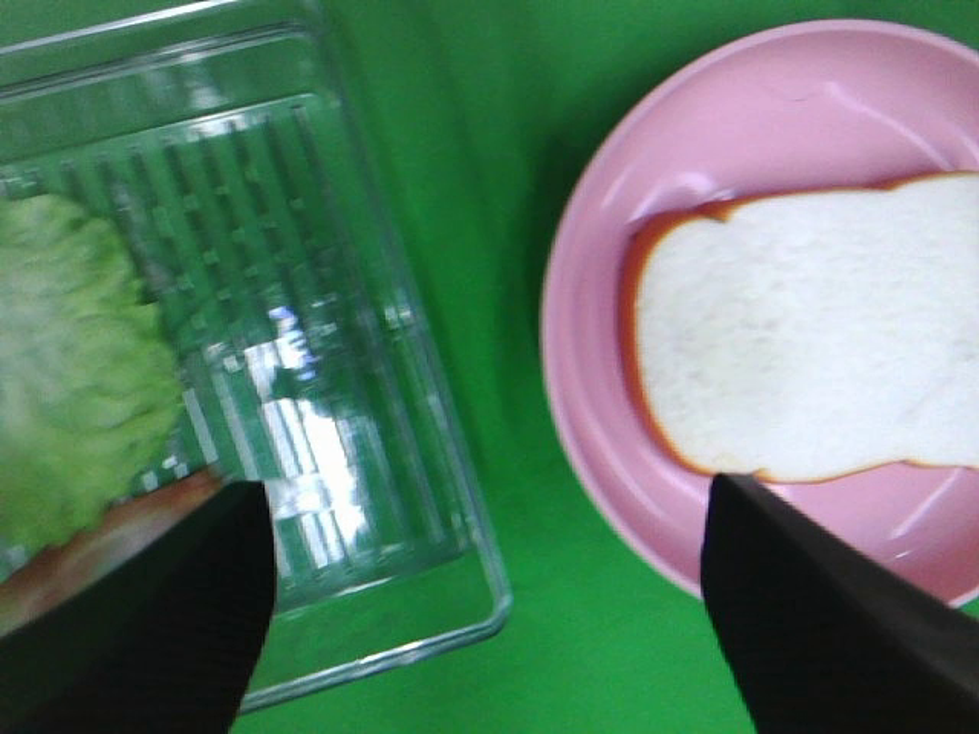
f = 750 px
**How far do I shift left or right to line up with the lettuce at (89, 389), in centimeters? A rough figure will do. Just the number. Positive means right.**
-13

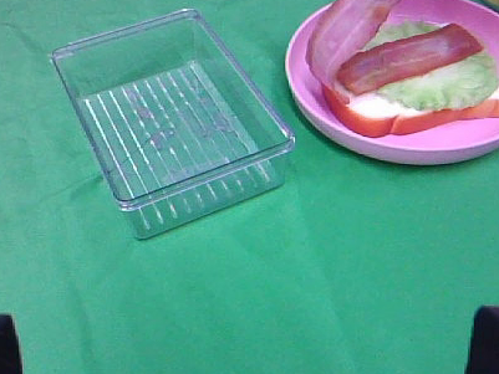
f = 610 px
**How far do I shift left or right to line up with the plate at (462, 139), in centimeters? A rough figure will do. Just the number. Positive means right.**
18

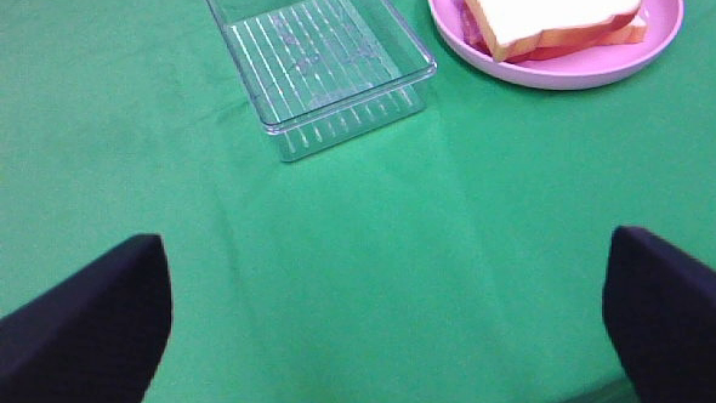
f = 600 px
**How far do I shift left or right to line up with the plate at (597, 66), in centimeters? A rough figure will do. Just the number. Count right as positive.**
18

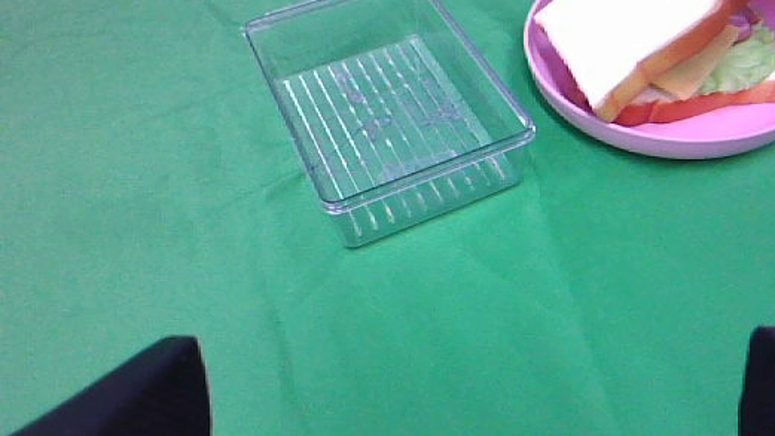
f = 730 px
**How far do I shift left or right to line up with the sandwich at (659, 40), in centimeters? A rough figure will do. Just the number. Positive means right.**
12

